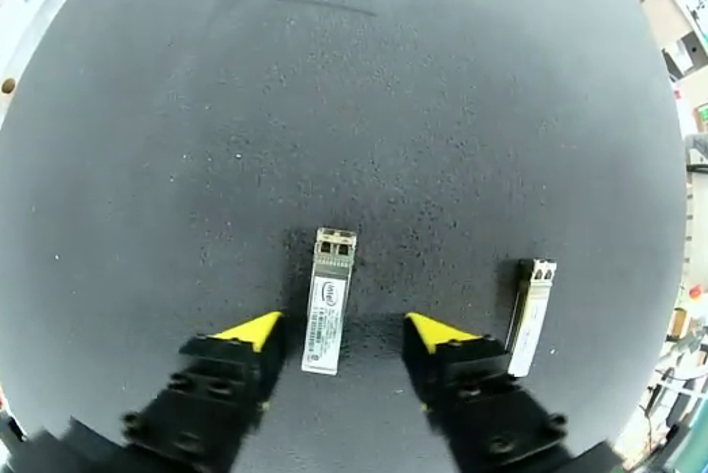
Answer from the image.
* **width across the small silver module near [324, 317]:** 1.3 centimetres
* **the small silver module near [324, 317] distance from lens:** 9.7 centimetres
